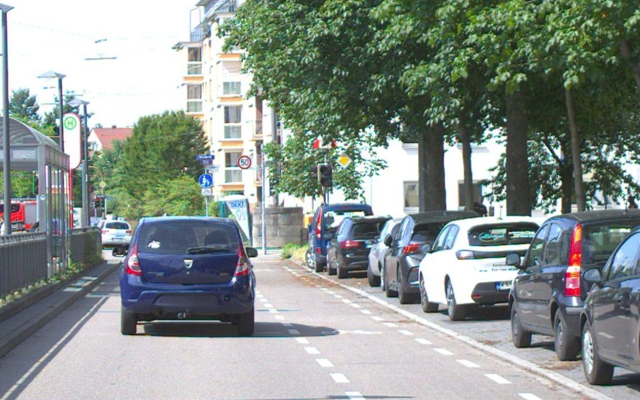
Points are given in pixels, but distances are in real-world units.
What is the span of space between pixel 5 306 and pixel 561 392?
32.7 feet

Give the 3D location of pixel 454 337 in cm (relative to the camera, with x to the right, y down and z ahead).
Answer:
(166, 170, 2579)

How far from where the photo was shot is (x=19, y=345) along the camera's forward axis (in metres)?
21.7

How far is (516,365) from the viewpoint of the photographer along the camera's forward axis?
69.4 feet

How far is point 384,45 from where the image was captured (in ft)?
147

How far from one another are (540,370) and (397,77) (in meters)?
24.8

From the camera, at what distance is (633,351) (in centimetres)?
1741

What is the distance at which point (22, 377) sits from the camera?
1868cm

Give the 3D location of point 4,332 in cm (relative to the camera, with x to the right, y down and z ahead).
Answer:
(-361, 151, 2354)

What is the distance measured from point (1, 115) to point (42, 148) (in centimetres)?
96

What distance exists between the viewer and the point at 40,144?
125 feet

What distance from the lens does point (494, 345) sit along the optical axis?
24515 millimetres

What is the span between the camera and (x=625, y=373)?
1819 cm

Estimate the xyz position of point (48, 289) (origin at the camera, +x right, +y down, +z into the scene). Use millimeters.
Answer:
(-4354, 1418, 33064)

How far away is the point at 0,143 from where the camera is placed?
38071 millimetres
